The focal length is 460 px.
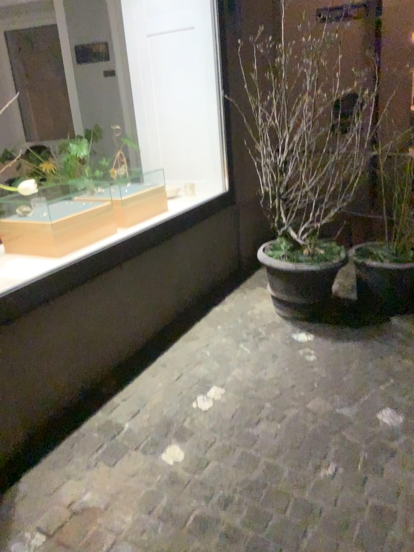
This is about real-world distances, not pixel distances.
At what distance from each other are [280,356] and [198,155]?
1.78 meters

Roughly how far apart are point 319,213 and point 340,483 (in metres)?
1.78

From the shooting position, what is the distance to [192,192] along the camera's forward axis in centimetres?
362

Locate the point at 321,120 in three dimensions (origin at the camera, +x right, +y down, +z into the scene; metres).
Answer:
(0.64, -0.83, 2.56)

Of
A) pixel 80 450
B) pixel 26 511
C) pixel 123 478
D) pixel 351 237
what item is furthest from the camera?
pixel 351 237

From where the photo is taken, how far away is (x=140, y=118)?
373 centimetres

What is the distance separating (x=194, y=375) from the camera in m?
2.37

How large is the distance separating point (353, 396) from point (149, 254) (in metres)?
1.34

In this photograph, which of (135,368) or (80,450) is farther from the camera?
(135,368)

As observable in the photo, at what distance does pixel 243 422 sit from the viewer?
204 cm

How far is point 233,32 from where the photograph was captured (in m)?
3.60

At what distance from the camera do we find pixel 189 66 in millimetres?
3406

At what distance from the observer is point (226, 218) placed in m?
3.54

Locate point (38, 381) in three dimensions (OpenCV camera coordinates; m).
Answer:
(-0.72, 0.48, 1.99)

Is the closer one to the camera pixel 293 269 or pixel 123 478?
pixel 123 478

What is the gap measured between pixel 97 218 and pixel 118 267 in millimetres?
361

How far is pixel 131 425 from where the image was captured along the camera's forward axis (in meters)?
2.02

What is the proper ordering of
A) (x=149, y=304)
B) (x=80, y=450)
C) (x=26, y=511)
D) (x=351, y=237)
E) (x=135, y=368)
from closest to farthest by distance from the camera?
(x=26, y=511) → (x=80, y=450) → (x=135, y=368) → (x=149, y=304) → (x=351, y=237)

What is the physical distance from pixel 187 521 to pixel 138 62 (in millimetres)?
3236

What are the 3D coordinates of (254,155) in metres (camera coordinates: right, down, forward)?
(0.38, -0.90, 3.61)

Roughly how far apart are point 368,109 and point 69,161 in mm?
2073

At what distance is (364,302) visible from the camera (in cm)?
296
